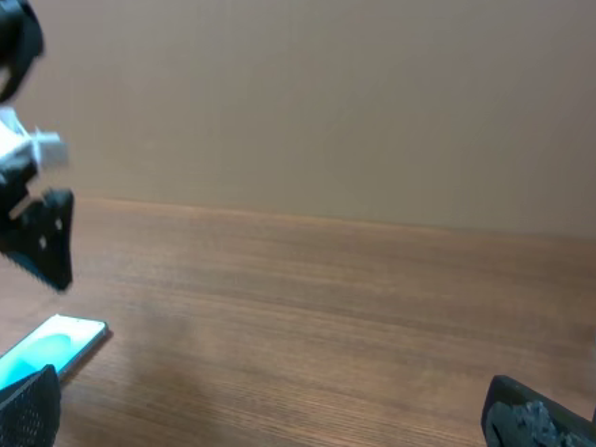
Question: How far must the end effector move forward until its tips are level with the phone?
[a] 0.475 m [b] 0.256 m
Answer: b

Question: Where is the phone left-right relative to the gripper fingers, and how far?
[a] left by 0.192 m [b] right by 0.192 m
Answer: a

